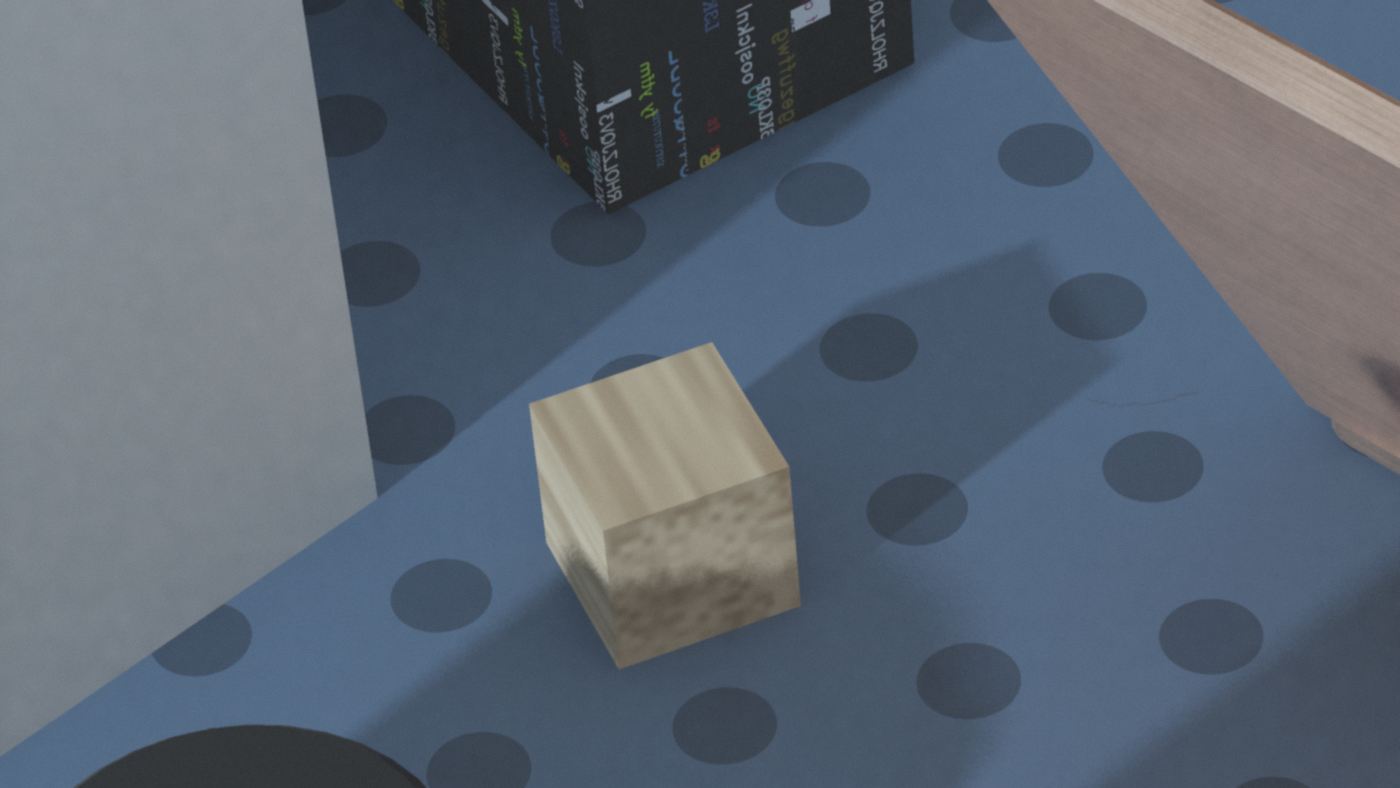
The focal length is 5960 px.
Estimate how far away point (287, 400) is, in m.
0.976
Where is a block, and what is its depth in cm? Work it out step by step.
Location: (666, 504)
Edge pixels: (622, 372), (712, 636)
Apparent span = √((712 − 622)² + (636 − 372)²) = 279 px
Physical span ≈ 4.6 cm
Depth = focal length × physical span ÷ apparent span = 5960 × 4.6 ÷ 279 = 98.3 cm
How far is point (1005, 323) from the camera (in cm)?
102.6
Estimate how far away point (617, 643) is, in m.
0.969
